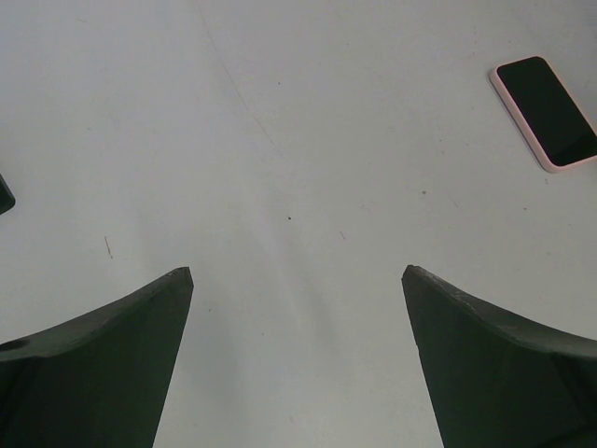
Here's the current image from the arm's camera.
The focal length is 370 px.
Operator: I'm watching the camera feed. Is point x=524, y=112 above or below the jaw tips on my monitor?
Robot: above
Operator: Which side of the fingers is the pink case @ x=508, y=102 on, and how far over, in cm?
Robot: right: 25.5 centimeters
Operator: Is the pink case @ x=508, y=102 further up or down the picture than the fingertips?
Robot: up
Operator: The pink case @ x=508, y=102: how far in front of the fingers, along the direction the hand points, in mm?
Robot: about 314 millimeters
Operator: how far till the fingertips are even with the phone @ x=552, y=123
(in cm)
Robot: about 28.3 centimeters
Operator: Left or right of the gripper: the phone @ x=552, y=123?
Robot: right
